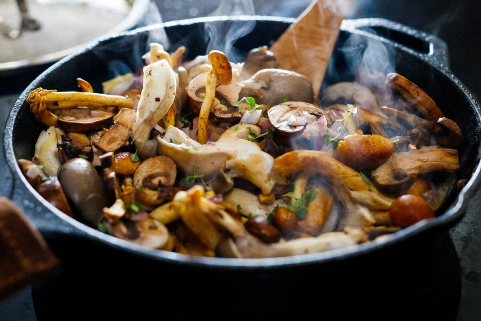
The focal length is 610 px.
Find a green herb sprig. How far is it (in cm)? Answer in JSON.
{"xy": [250, 103], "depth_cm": 41.1}
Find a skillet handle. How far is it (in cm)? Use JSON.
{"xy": [402, 38], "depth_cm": 52.4}
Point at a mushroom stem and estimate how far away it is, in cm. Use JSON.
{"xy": [79, 98], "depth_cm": 41.5}
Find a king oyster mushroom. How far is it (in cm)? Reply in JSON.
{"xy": [218, 157], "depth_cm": 37.4}
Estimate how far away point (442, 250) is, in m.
0.396
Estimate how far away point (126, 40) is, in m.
0.481
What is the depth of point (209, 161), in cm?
37.4
